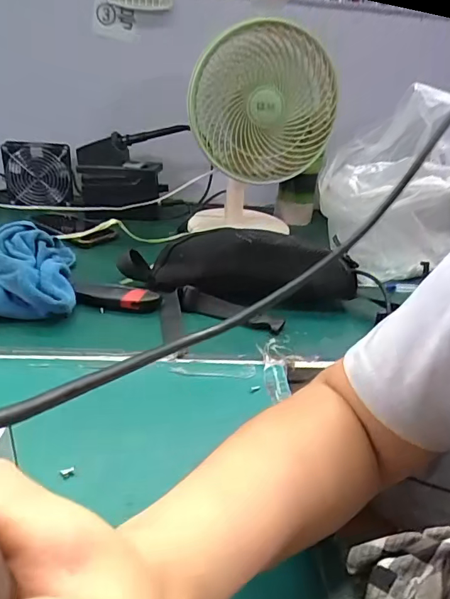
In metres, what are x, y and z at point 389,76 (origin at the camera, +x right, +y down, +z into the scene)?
(0.261, -0.352, 0.708)

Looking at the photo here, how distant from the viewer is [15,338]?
49.8 cm

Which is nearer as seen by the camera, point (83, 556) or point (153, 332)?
point (83, 556)

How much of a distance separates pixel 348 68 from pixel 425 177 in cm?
19.7

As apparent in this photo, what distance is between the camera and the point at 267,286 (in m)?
0.624

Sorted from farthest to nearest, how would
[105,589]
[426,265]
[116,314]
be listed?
[426,265], [116,314], [105,589]

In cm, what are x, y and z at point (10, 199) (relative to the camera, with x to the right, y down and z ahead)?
(-42.9, -20.1, 89.7)

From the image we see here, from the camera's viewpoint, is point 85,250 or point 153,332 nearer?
point 153,332

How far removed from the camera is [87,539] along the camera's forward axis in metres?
0.119

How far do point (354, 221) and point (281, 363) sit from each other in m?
0.344

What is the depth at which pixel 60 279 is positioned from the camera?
553 millimetres

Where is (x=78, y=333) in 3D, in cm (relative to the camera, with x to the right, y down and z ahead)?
(-17.0, 3.9, 52.1)

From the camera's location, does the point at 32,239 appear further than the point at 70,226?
No

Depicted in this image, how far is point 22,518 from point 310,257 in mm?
546

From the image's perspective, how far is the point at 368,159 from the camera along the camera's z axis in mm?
791

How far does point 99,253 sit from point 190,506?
61.0 cm

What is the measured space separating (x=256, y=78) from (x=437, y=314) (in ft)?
1.825

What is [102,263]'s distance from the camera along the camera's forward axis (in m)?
0.729

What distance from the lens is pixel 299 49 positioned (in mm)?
659

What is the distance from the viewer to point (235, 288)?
2.010 ft

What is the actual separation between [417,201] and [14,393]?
62.5 cm

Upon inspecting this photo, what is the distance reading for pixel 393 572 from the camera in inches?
17.48

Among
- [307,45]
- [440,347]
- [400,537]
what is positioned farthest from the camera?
[307,45]
